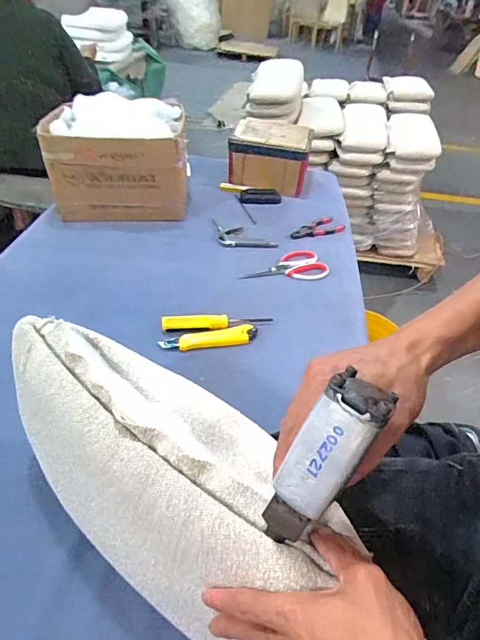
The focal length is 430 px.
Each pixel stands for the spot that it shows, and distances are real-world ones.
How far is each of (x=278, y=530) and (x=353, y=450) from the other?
0.10 m

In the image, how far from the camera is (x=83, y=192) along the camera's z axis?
39.72 inches

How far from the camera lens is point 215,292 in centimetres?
82.8

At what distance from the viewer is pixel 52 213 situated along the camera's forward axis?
1.06 metres

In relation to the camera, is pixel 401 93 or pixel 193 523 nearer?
pixel 193 523

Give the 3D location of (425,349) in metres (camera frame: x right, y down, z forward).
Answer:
(0.135, 0.022, 0.305)

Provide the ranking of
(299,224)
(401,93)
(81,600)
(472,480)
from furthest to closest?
(401,93)
(299,224)
(81,600)
(472,480)

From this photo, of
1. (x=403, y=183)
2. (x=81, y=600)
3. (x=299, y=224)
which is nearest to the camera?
(x=81, y=600)

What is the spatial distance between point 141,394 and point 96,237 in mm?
716

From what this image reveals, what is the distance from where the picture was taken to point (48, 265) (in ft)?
2.95

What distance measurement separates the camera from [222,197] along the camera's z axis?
1210mm

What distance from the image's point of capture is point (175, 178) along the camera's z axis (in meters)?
1.01

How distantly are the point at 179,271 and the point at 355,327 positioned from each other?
374 millimetres

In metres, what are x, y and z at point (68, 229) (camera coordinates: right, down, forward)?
(-0.403, -0.212, 1.037)

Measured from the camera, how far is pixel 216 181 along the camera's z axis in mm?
1296

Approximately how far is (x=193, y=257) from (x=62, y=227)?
1.140 feet

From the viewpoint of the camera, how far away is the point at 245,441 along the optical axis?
1.335 feet

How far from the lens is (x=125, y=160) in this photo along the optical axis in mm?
961

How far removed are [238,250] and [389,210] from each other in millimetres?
1469

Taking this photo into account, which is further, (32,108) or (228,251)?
(32,108)

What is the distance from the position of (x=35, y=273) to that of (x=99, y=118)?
1.419 feet

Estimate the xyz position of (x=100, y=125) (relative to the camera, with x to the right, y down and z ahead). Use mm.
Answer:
(-331, -462, 1055)

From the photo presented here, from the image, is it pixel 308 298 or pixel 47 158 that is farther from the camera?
pixel 47 158
